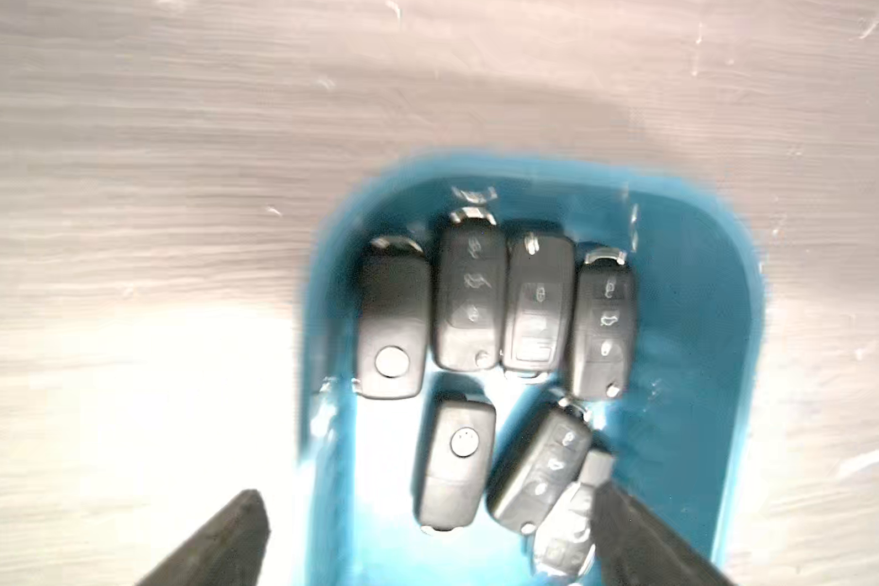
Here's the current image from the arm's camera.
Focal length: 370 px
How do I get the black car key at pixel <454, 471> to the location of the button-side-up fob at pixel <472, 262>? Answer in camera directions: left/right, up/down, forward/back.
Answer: Right 7 mm, up 90 mm, back 15 mm.
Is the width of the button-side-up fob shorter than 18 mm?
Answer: Nope.
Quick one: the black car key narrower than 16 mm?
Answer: Nope.
